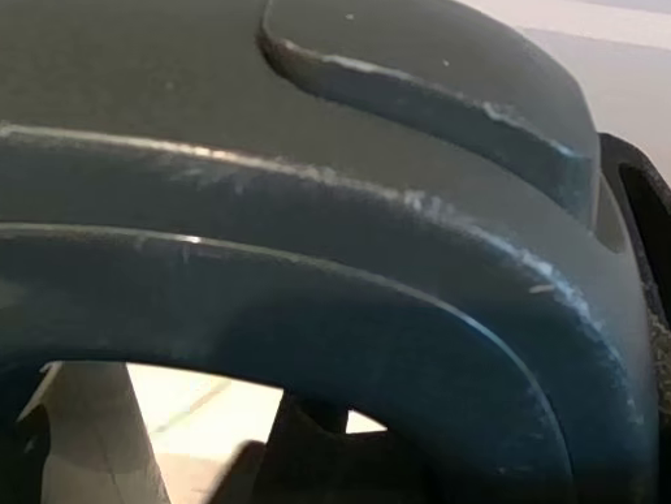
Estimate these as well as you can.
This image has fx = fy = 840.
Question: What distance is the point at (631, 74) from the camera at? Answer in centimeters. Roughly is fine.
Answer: 32 centimeters

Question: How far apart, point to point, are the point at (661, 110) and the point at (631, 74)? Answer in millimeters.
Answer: 19 millimeters

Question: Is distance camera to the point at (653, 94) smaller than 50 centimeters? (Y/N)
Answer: Y

